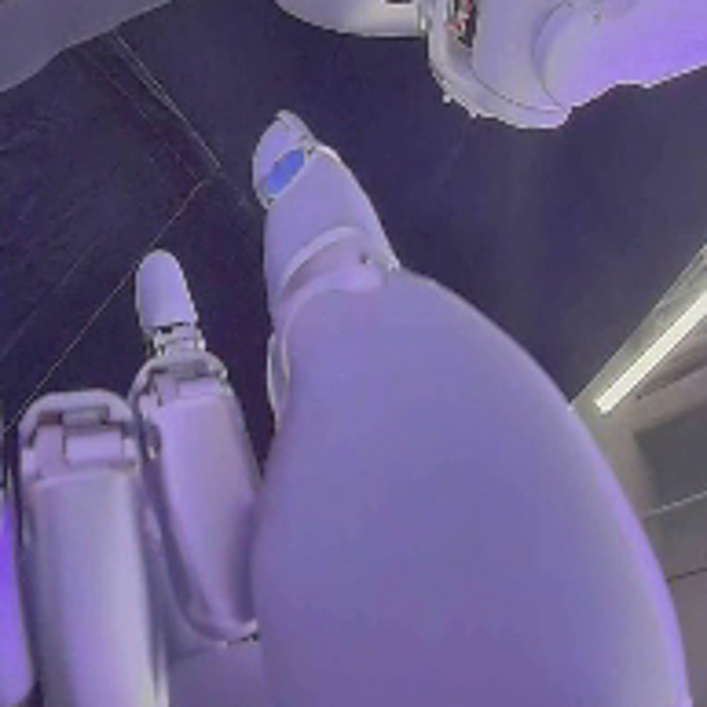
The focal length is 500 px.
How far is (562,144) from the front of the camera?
0.980m

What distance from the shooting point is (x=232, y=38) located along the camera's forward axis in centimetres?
85.5

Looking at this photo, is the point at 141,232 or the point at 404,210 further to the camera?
the point at 404,210

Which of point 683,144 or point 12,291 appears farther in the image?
point 683,144

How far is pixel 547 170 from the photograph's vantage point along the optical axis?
1006 mm

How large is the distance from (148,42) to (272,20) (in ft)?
0.809

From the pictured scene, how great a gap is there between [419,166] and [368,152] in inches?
4.31

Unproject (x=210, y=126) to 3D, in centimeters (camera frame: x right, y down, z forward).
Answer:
(-28.4, -36.8, 93.0)

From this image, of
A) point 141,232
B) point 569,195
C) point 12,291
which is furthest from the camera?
point 569,195

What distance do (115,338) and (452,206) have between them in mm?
706

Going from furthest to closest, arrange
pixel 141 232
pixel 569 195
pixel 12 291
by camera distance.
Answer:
1. pixel 569 195
2. pixel 141 232
3. pixel 12 291

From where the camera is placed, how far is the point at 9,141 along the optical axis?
2.086 feet

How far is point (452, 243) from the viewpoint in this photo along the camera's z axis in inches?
42.35

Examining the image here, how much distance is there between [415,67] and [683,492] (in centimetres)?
237.3

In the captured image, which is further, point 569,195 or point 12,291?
point 569,195

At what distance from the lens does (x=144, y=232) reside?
82.3cm

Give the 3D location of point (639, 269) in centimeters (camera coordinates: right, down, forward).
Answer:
(71.1, -16.3, 111.7)

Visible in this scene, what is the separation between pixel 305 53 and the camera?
880mm

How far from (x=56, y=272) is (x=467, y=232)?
0.817 m

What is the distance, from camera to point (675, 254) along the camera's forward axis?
1.104 metres

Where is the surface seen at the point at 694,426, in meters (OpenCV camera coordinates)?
(1.839, 0.318, 2.327)

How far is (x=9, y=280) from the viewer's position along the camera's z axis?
24.95 inches

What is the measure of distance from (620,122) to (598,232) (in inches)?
8.26
